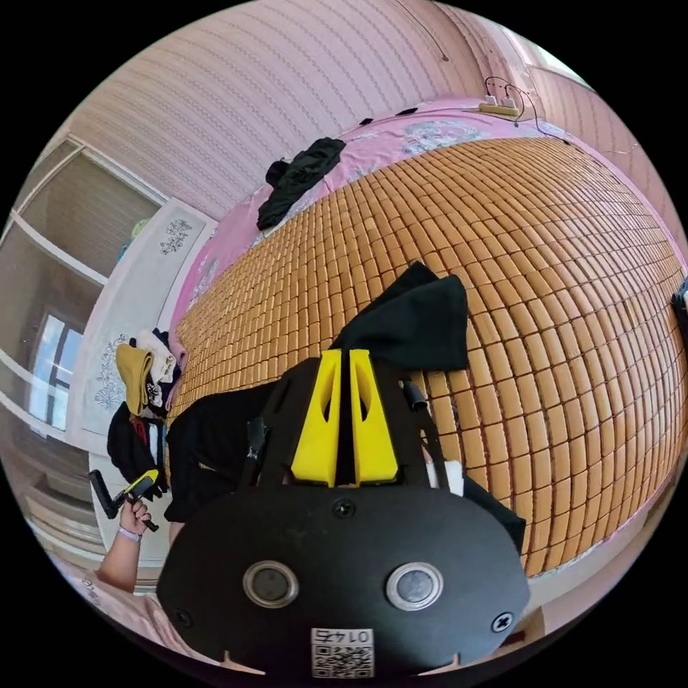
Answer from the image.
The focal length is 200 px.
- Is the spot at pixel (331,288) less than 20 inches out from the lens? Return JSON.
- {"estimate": true}
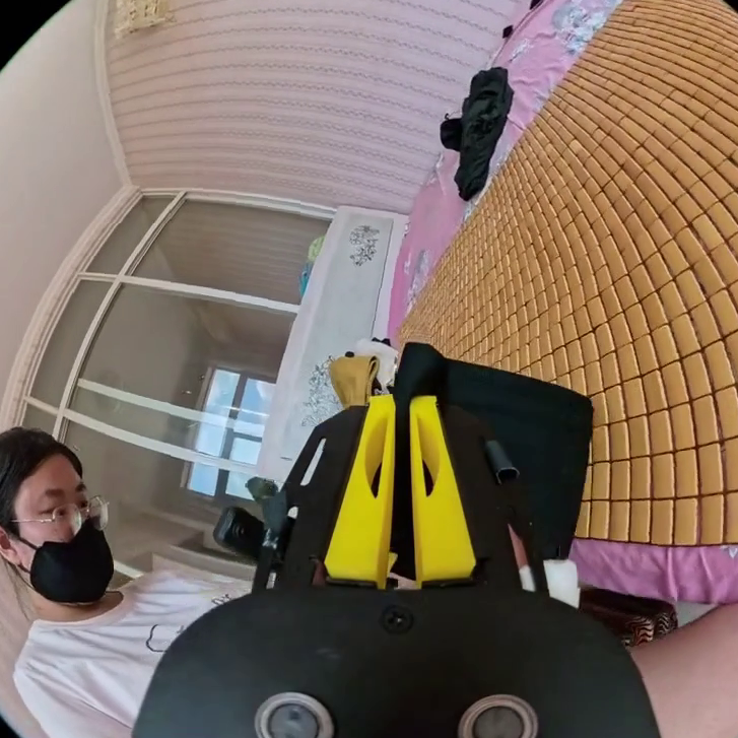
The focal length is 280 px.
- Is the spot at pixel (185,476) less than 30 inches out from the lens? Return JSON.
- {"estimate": false}
